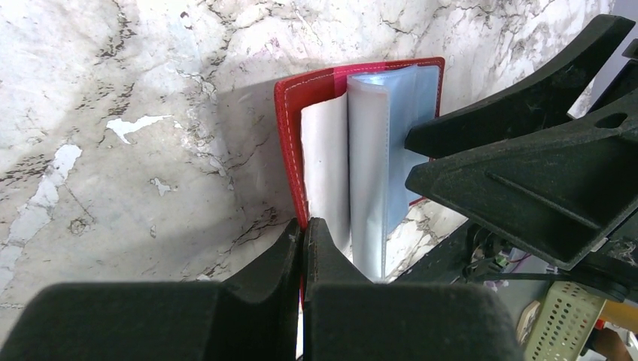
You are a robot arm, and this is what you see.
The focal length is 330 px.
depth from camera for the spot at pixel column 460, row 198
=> About 6.0 in
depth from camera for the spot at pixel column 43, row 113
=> About 3.9 in
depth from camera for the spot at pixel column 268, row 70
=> About 5.7 in
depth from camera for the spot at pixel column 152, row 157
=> About 4.9 in
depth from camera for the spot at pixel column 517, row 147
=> About 5.3 in
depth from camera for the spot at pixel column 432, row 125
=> About 7.7 in
